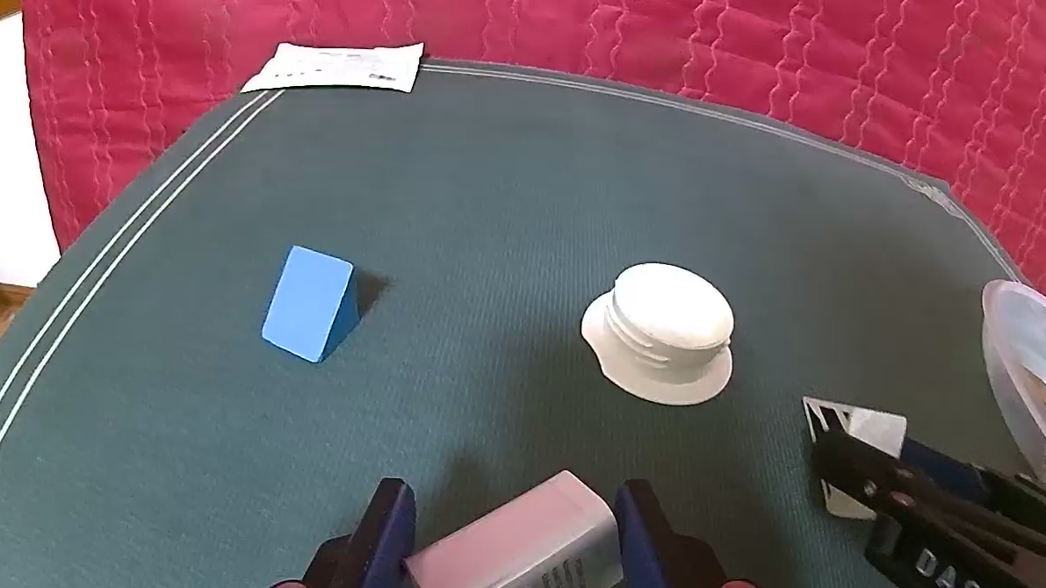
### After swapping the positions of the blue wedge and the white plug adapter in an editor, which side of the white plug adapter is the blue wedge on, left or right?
right

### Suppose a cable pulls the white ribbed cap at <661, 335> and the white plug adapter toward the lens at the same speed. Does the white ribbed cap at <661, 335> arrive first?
no

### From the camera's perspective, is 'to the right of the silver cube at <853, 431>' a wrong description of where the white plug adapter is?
yes

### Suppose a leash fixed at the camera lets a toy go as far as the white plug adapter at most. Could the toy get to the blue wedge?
no

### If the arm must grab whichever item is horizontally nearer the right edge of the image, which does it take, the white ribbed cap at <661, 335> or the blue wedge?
the white ribbed cap

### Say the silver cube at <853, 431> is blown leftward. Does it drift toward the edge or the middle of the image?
the middle

